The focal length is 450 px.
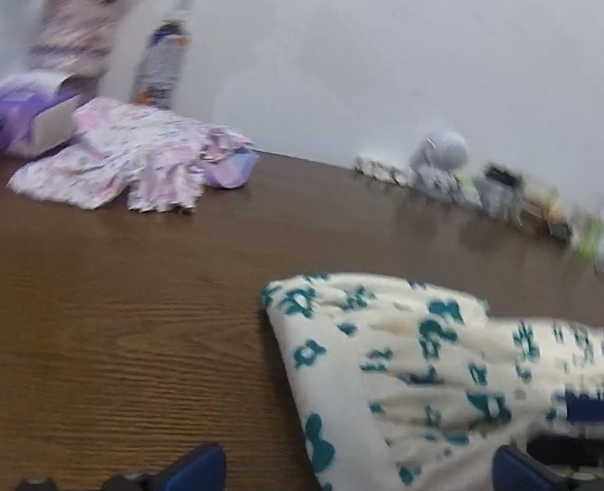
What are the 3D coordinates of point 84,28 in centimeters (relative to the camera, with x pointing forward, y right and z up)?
(53.5, -31.8, 33.0)

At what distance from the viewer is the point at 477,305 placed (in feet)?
0.919

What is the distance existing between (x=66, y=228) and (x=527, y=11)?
917mm

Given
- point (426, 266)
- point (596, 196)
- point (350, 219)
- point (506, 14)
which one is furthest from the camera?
point (596, 196)

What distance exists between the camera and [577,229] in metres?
0.900

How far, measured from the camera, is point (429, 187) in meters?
0.829

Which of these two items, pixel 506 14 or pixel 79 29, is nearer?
pixel 79 29

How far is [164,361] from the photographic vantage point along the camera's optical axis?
203mm

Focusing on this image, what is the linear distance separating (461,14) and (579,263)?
0.538m

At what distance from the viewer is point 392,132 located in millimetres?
832

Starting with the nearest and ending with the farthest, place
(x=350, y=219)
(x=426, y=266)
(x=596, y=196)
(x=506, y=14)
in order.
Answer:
(x=426, y=266) → (x=350, y=219) → (x=506, y=14) → (x=596, y=196)

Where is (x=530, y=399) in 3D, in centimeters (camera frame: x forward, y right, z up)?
(19.2, 11.5, -7.4)

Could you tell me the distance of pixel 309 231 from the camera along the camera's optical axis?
43.0 centimetres

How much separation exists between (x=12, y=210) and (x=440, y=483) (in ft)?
1.245

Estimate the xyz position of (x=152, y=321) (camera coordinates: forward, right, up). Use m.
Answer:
(0.232, -0.082, -0.039)

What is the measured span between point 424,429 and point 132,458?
4.52 inches

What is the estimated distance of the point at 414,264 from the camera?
420 mm

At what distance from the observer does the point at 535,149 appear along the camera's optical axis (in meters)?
0.891

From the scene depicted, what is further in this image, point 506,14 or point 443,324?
point 506,14

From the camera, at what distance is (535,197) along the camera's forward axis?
2.712 ft

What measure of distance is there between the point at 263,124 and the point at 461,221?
1.251 ft

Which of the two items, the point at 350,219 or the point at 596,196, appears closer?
the point at 350,219

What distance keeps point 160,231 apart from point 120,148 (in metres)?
0.176
